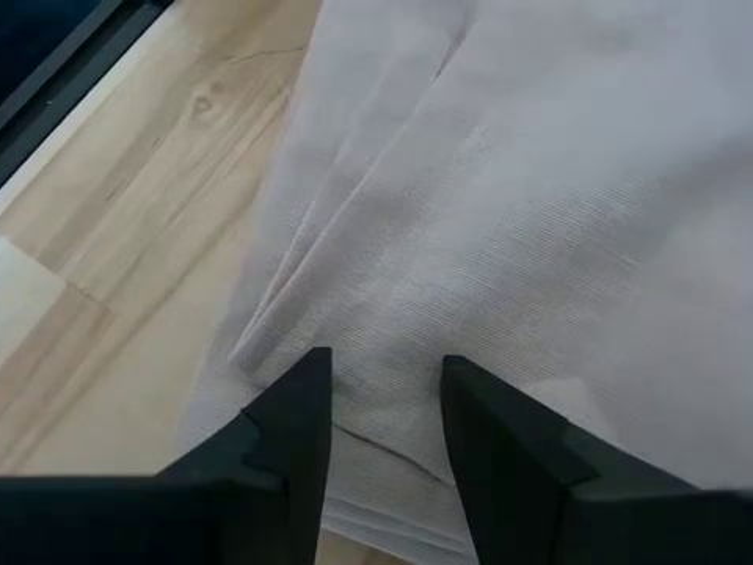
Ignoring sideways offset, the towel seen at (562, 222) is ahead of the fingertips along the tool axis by 0.5 inches.
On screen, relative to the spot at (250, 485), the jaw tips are higher.
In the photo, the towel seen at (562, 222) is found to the right of the gripper.
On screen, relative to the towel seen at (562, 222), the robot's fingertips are lower.
